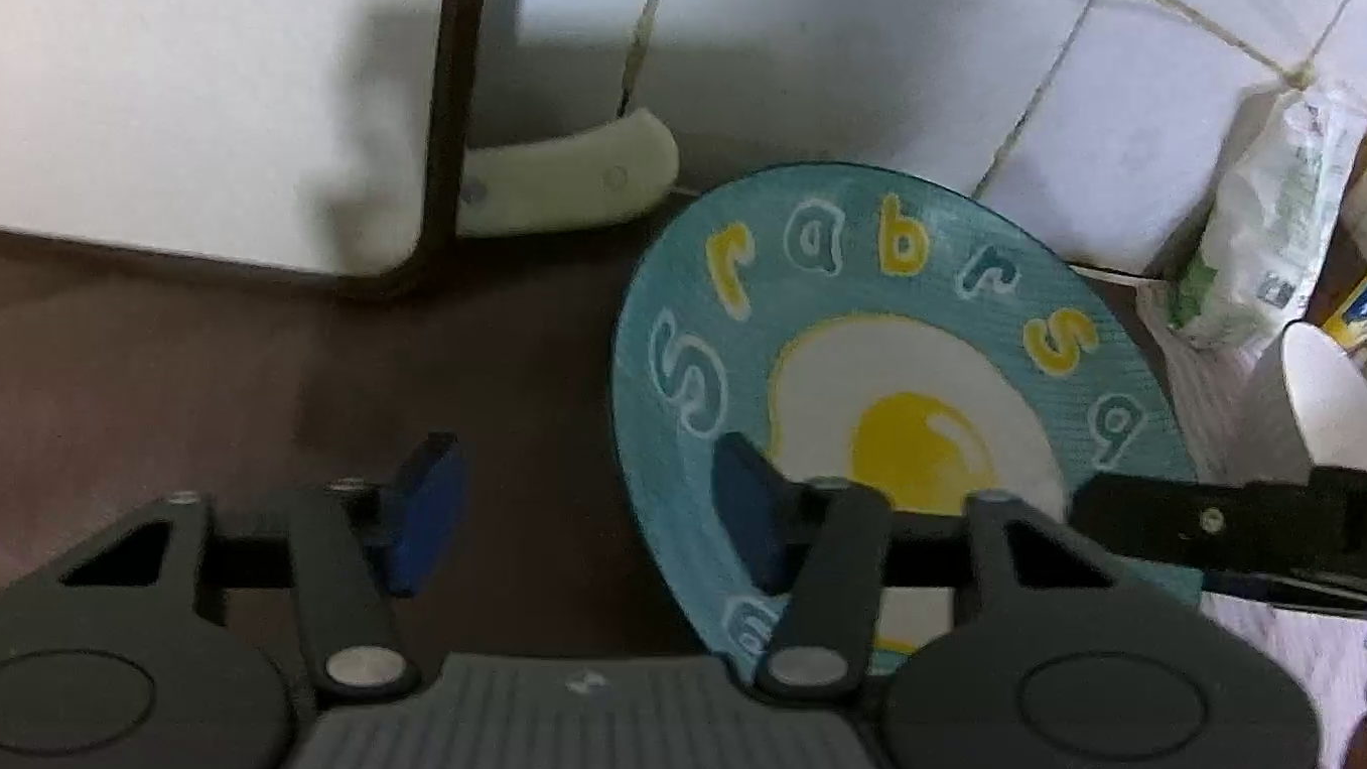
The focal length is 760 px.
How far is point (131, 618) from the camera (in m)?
0.061
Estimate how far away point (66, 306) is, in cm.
17.4
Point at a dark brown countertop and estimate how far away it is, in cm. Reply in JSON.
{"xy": [69, 379], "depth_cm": 16.2}
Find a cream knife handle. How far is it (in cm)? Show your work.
Position in the image: (573, 182)
Opposite edges: (556, 138), (576, 230)
Apparent size = √((576 - 556)² + (230 - 138)²) = 94 px
Actual size ≈ 2.6 cm
Distance = focal length · actual size / apparent size = 760 · 2.6 / 94 = 21.0 cm
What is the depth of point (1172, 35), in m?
0.205
